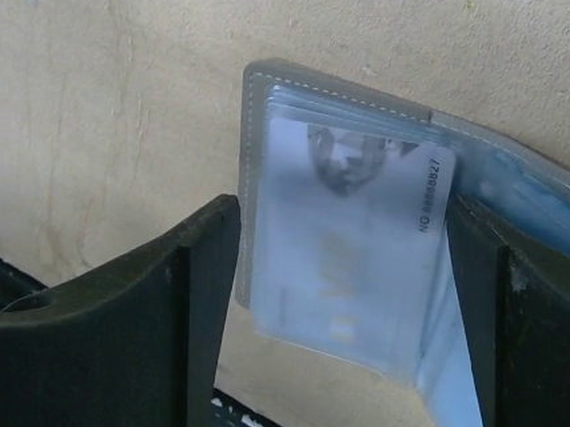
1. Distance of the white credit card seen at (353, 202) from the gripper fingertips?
0.009 m
